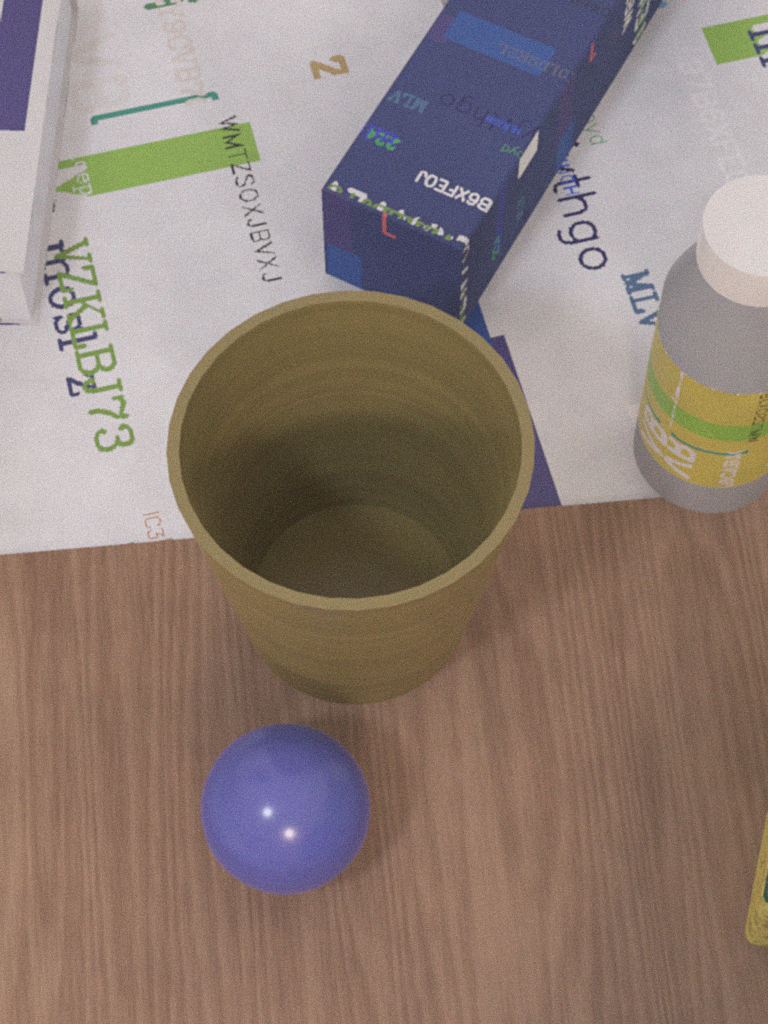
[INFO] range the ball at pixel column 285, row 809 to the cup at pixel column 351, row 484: 11.0cm
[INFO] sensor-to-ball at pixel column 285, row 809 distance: 52.1cm
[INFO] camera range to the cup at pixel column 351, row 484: 59.6cm
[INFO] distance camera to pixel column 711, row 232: 51.9cm
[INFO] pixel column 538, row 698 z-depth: 58.0cm
